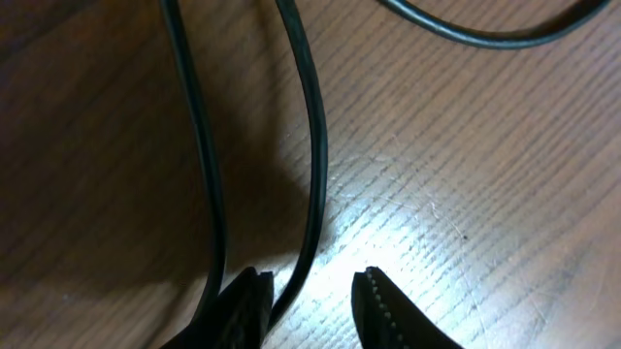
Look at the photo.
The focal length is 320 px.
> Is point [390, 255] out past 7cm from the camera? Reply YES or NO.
YES
